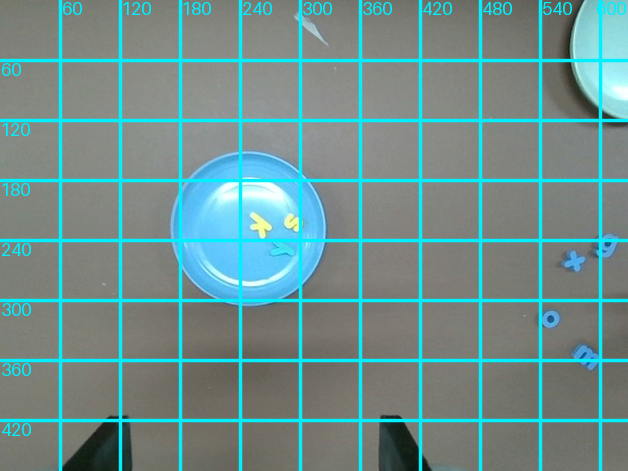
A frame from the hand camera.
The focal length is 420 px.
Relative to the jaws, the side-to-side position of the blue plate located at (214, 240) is 80 millimeters left.
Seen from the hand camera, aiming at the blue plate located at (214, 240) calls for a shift up.
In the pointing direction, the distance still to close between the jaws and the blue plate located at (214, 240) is 397 millimeters.
